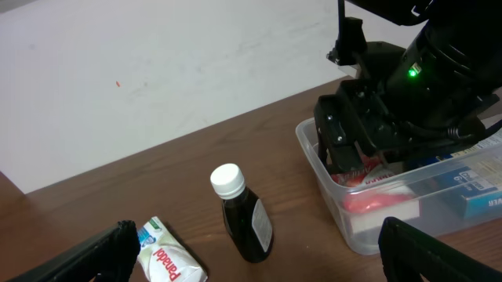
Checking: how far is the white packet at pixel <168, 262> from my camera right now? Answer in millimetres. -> The white packet at pixel <168, 262> sits about 276 millimetres away.
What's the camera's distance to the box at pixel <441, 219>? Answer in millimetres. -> I'd estimate 227 millimetres.
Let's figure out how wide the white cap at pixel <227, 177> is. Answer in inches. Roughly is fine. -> 1 inch, roughly.
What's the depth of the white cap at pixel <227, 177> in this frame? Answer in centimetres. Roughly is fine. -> Maybe 24 centimetres.
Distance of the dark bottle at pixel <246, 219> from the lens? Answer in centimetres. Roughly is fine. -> Around 25 centimetres.
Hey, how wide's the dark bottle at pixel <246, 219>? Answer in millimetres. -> About 43 millimetres.
